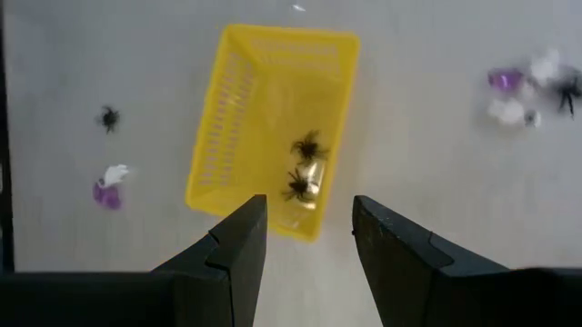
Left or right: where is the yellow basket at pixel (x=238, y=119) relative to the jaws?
Left

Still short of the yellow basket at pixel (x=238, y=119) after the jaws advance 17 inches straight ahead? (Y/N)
N

